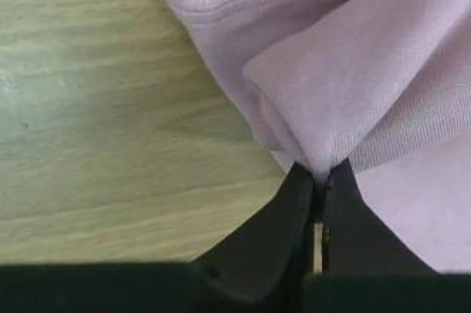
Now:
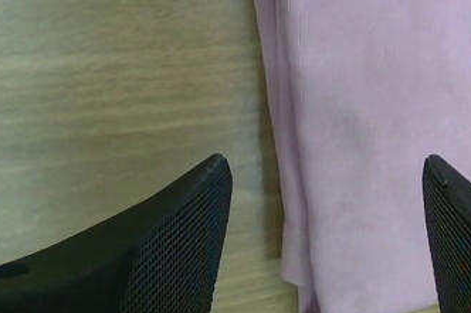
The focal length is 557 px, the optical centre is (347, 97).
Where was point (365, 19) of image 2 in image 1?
moved
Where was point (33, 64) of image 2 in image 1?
out of view
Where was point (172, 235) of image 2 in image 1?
on the gripper
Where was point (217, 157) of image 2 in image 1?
on the gripper
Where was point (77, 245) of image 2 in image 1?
on the gripper
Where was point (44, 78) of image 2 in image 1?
out of view
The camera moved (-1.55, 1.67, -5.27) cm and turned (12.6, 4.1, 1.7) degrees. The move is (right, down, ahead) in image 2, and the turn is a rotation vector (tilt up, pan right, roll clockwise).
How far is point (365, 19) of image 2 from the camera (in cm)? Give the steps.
Match in image 1: it moved, so can't triangulate
Estimated depth ≈ 19.9 cm
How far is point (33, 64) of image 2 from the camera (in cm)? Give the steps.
Match in image 1: out of view, so can't triangulate
Estimated depth ≈ 18.7 cm
